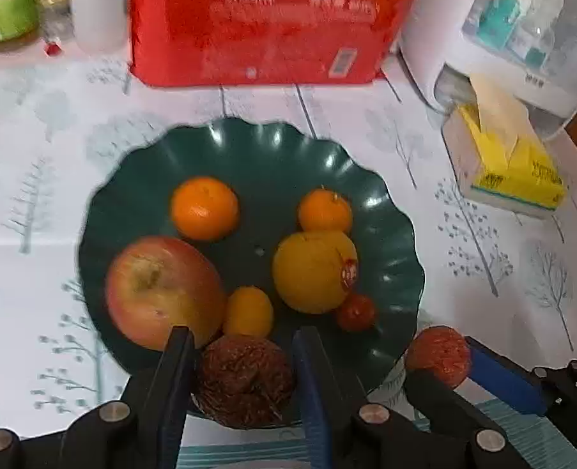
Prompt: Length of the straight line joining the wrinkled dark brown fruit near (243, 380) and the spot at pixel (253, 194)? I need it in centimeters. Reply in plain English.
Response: Roughly 22.1 centimeters in a straight line.

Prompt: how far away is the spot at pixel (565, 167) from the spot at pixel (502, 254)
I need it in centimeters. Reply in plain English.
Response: Just about 28.5 centimeters.

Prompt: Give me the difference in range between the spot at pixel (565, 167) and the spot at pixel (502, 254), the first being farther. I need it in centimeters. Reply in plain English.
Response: That's about 13.9 centimeters.

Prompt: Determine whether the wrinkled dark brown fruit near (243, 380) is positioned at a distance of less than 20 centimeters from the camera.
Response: yes

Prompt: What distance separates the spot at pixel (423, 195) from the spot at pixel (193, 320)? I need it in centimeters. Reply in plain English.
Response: About 26.5 centimeters.

